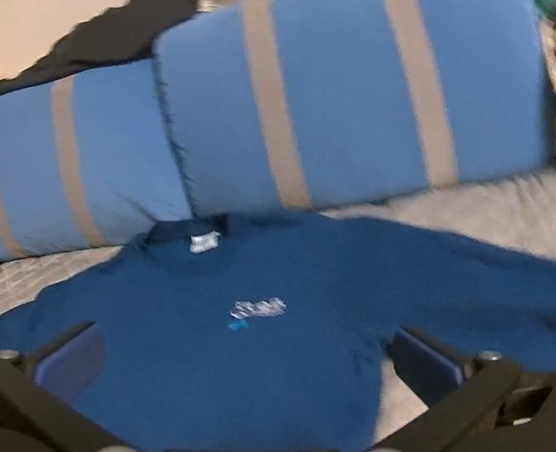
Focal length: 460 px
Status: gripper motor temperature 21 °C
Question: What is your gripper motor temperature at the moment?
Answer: My gripper motor temperature is 21 °C.

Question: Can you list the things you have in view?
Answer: I can see a long-sleeved top, two cushions, a pale surface under them, something dark at the upper left and my gripper's fingers.

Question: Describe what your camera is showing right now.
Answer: A dark blue long-sleeved top is laid out flat in front of two cushions on a pale surface, with my gripper's fingers at the lower edges of the view.

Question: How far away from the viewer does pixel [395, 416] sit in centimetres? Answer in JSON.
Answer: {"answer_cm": 36.3}

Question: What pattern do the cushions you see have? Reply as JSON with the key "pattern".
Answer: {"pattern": "stripes"}

